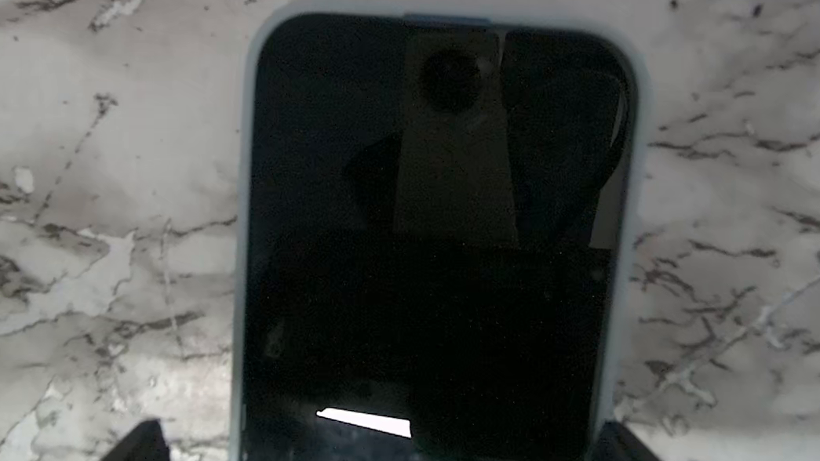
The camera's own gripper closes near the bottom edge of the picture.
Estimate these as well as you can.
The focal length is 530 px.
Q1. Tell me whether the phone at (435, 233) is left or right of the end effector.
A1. Right

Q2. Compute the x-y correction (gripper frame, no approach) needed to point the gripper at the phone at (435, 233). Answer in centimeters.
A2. 1.1 cm to the right, then 3.1 cm up

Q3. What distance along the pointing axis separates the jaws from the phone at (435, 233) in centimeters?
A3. Approx. 2.1 cm

